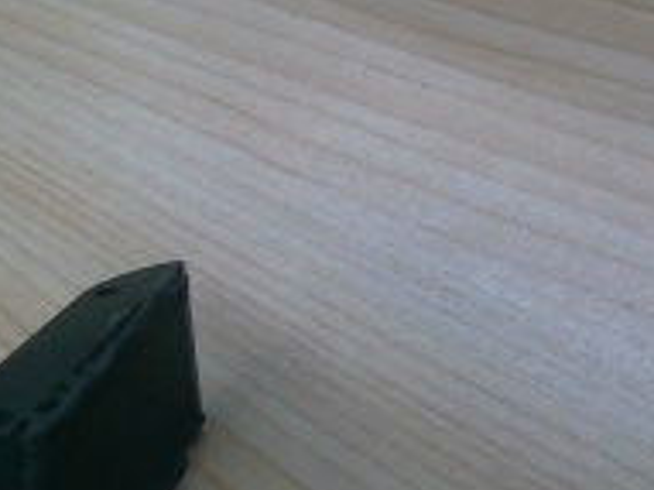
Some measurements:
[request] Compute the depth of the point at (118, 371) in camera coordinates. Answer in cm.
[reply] It's roughly 7.1 cm from the lens.
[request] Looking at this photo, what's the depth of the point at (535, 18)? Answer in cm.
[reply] Around 13.2 cm.
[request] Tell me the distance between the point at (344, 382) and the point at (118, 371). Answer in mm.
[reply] I get 40 mm.
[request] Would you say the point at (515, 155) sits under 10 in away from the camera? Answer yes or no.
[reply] yes
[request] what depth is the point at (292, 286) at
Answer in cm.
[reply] Roughly 11.3 cm.
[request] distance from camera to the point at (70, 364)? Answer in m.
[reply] It's about 0.068 m away.
